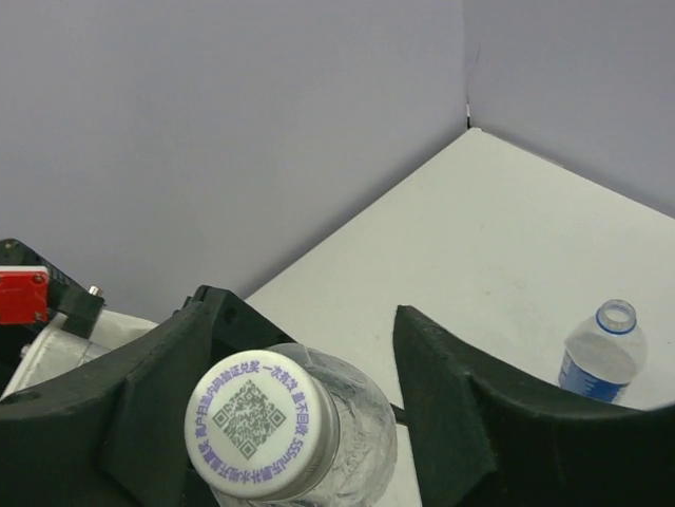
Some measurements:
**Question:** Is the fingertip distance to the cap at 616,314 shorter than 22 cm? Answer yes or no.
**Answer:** no

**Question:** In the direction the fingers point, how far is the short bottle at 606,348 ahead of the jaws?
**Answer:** 12.0 cm

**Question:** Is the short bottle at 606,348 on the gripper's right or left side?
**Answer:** right

